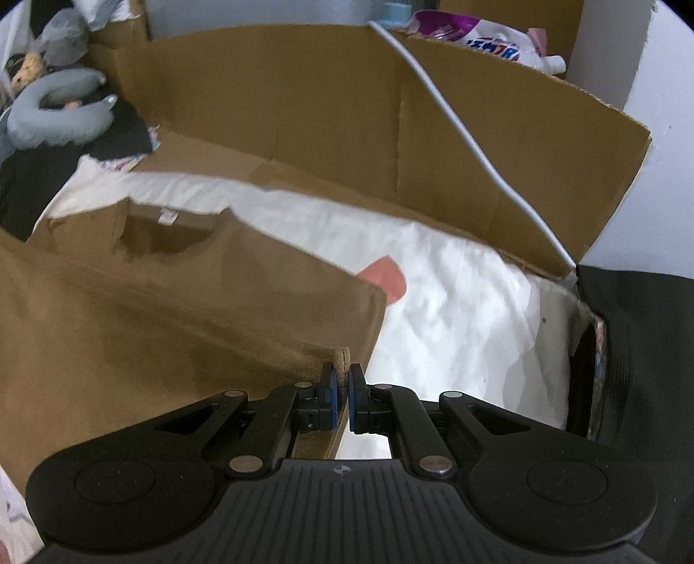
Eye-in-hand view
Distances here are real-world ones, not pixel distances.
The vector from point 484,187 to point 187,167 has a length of 44.8 centimeters.
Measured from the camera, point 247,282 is 30.2 centimeters away.
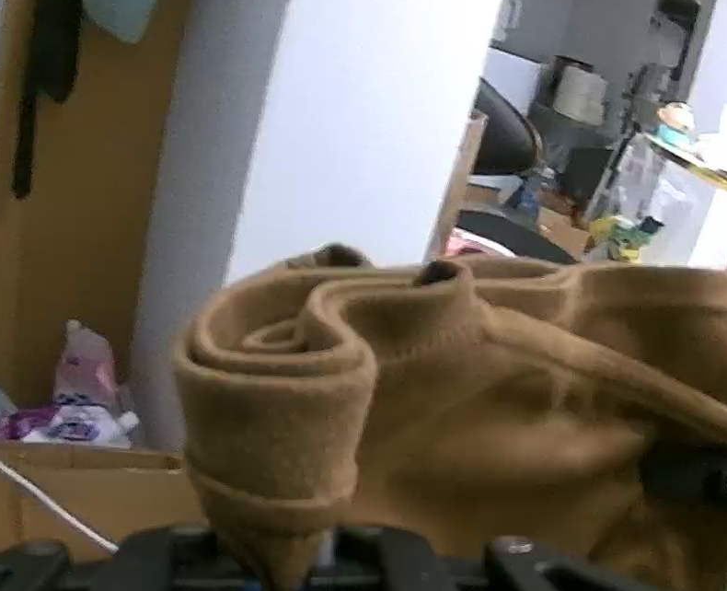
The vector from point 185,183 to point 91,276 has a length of 25.0 centimeters.
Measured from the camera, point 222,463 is 9.6 centimeters away.
